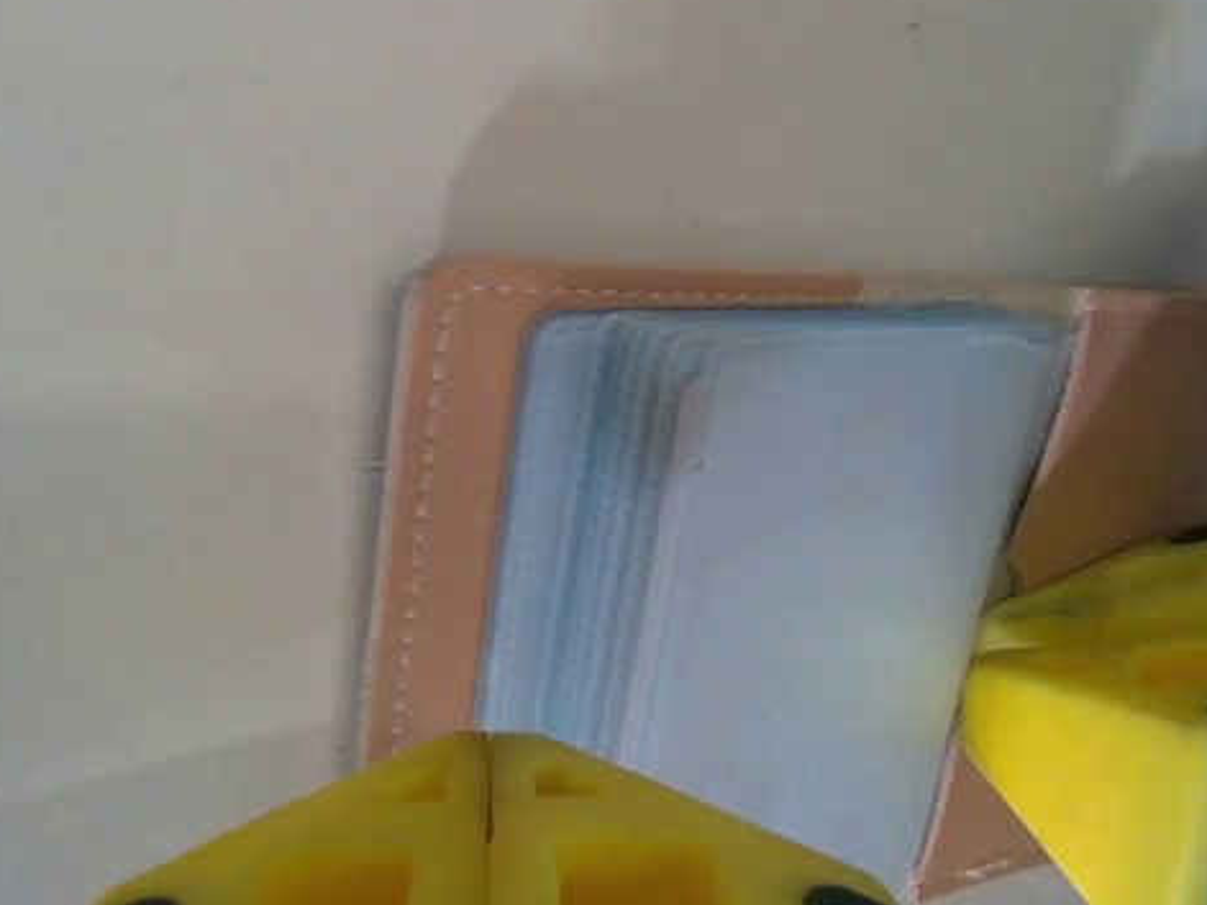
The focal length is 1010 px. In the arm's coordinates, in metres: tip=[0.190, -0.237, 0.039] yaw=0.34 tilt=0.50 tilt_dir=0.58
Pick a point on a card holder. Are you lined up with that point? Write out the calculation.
Card holder: pixel (424, 490)
Where the gripper would land: (404, 676)
Gap right in the image ≈ 0.003 m
Gap up in the image ≈ 0.021 m
Image right, in the arm's axes = (cos(yaw), sin(yaw)) = (cos(0.34), sin(0.34)) = (0.943, 0.333)
Image up, in the arm's axes = (-sin(yaw), cos(yaw)) = (-0.333, 0.943)
Move = gap right × image right + gap up × image up = 0.003 × (0.943, 0.333) + 0.021 × (-0.333, 0.943) = (-0.004, 0.021) m
Goal = tip + move = (0.190, -0.237) + (-0.004, 0.021) = (0.186, -0.216) m
Distance to move = √((-0.004)² + 0.021²) = 0.021 m
Lined up (within 0.02 m)? 0.021 ≥ 0.02, so no
